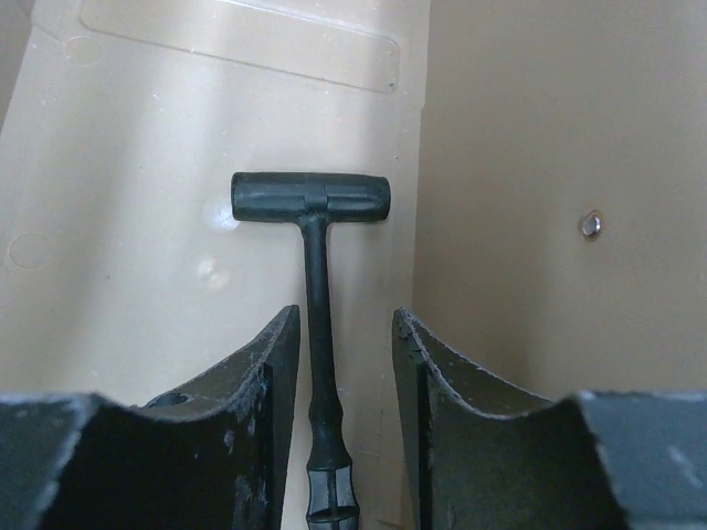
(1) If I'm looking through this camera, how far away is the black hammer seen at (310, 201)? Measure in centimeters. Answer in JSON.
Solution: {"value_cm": 20}
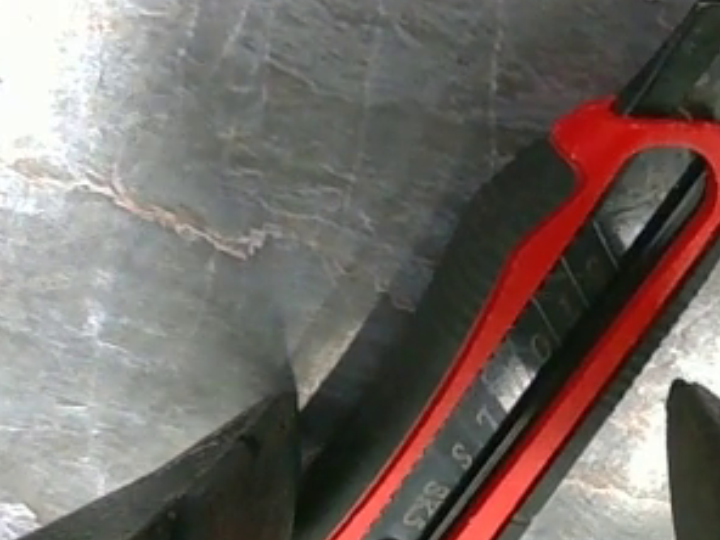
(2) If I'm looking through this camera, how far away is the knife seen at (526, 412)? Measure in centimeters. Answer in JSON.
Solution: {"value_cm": 13}
